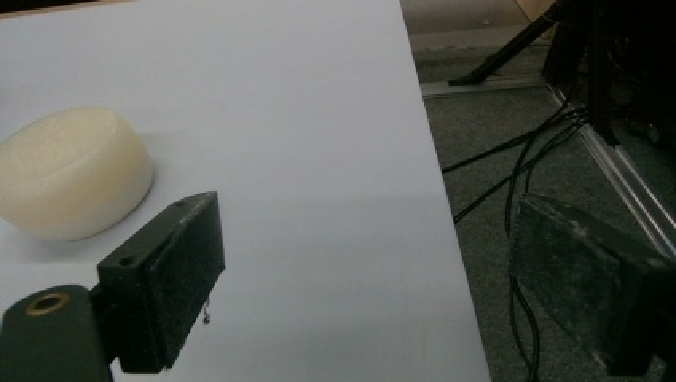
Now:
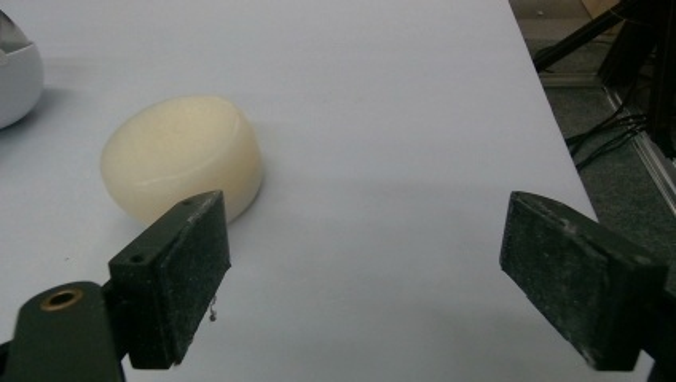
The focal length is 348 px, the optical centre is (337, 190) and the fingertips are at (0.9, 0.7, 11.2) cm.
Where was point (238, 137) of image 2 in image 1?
[113, 138]
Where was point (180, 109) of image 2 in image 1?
[61, 120]
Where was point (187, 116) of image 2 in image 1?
[65, 126]
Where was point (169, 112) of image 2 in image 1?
[50, 124]
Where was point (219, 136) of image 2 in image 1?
[93, 140]
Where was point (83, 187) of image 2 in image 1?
out of view
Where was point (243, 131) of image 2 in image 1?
[120, 132]
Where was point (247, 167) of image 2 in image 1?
[125, 167]
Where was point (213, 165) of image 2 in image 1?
[83, 166]
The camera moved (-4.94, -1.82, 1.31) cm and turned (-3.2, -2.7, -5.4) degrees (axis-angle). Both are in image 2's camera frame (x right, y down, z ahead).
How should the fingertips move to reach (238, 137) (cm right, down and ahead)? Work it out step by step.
In image 1: (113, 138)
Lens distortion: small
Without the rotation = (113, 138) rotated by (3.2, 2.7, 5.4) degrees = (140, 100)
Shift in x = 140 − 238 = -98 px
Pixels from centre = 140 − 337 = -197 px
Depth = (focal length × move right − pixels from centre × move ahead) ÷ shift = (348 × (-4.94) − (-197) × 1.31) ÷ (-98) = (-1719.12 − (-258.07)) ÷ (-98) = -1461.05 ÷ (-98) = 14.9 cm
Right of the camera = (x − centre x) × depth ÷ focal length = (238 − 337) × 14.9 ÷ 348 = -4.2 cm
Down from the camera = (y − centre y) × depth ÷ focal length = (137 − 190) × 14.9 ÷ 348 = -2.3 cm
From the fingertips = (right, down, depth) − fingertips = (-4.2, -2.3, 14.9) − (0.9, 0.7, 11.2) = (-5.1, -3.0, 3.7) cm
Between the fingers? no
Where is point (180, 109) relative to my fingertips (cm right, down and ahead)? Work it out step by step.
In image 1: (61, 120)
Lens distortion: small
Without the rotation = (61, 120) rotated by (3.2, 2.7, 5.4) degrees = (91, 78)
Shift in x = 91 − 180 = -89 px
Pixels from centre = 91 − 337 = -246 px
Depth = (focal length × move right − pixels from centre × move ahead) ÷ shift = (348 × (-4.94) − (-246) × 1.31) ÷ (-89) = (-1719.12 − (-322.26)) ÷ (-89) = -1396.86 ÷ (-89) = 15.7 cm
Right of the camera = (x − centre x) × depth ÷ focal length = (180 − 337) × 15.7 ÷ 348 = -7.1 cm
Down from the camera = (y − centre y) × depth ÷ focal length = (109 − 190) × 15.7 ÷ 348 = -3.7 cm
From the fingertips = (right, down, depth) − fingertips = (-7.1, -3.7, 15.7) − (0.9, 0.7, 11.2) = (-8.0, -4.4, 4.5) cm
Between the fingers? no
